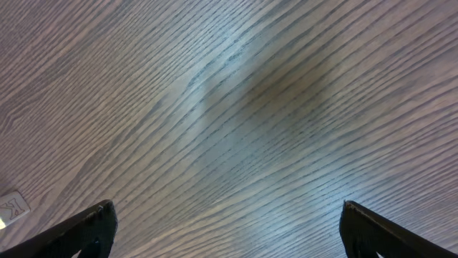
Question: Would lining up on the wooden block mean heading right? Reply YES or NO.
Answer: NO.

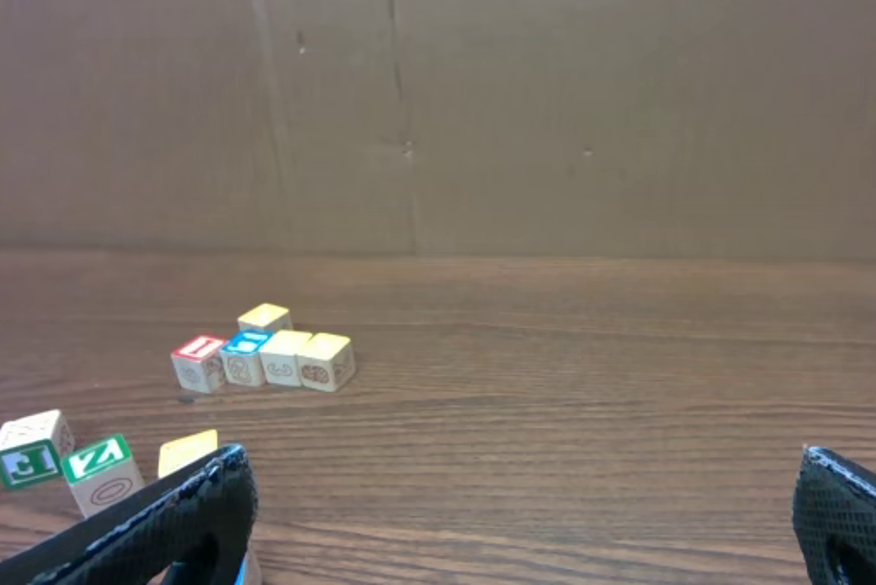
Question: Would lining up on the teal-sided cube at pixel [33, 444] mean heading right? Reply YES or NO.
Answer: NO.

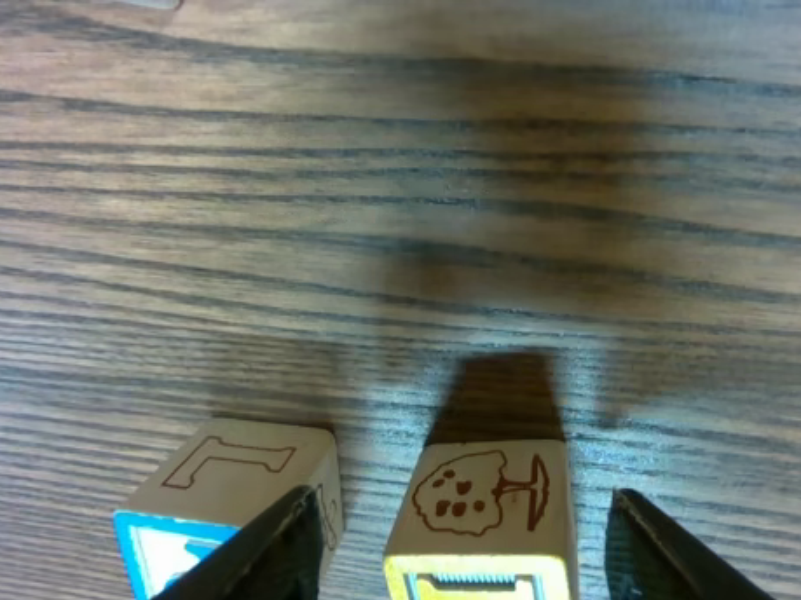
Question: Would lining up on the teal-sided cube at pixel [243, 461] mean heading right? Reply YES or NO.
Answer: NO.

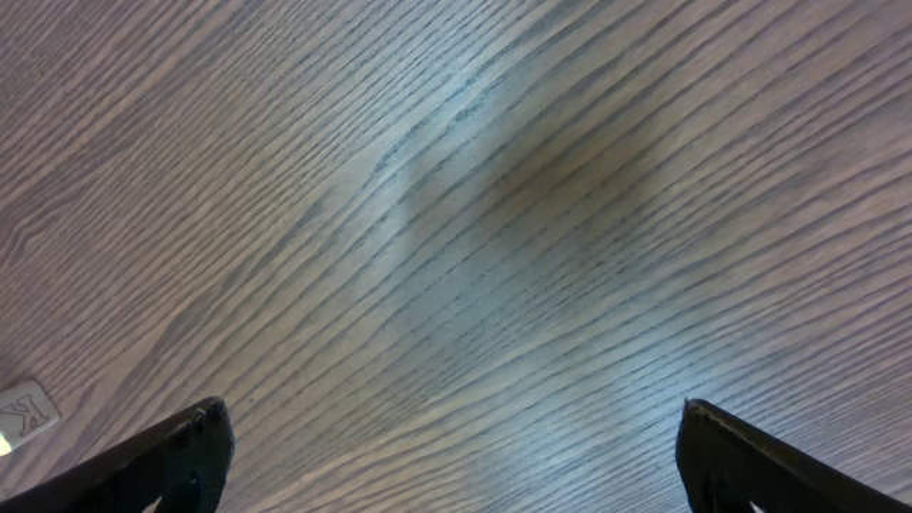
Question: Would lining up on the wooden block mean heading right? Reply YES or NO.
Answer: NO.

